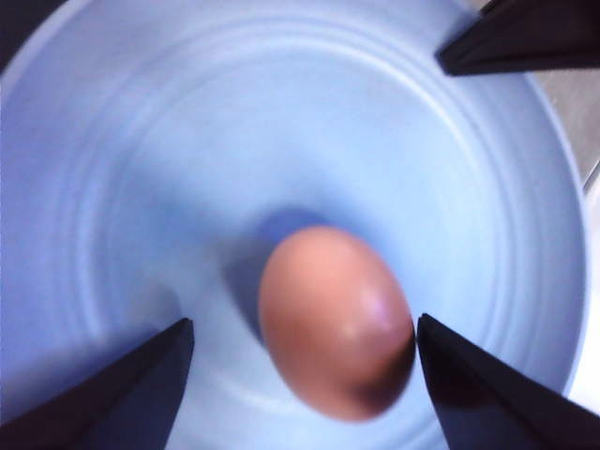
How much extra depth does the point at (422,256) have over the point at (194,327)? Use a full sentence.
Answer: The point at (422,256) is farther from the camera than the point at (194,327) by 1.0 inches.
How much extra depth does the point at (545,138) have over the point at (176,234)? Use a full sentence.
Answer: The point at (545,138) is farther from the camera than the point at (176,234) by 1.5 inches.
How much extra depth does the point at (319,192) have over the point at (406,333)? Use a full sentence.
Answer: The point at (319,192) is farther from the camera than the point at (406,333) by 1.8 inches.
Estimate the distance between the camera and the point at (424,66). Use a full sentence.
Answer: Measured from the camera, the point at (424,66) is 6.9 inches away.
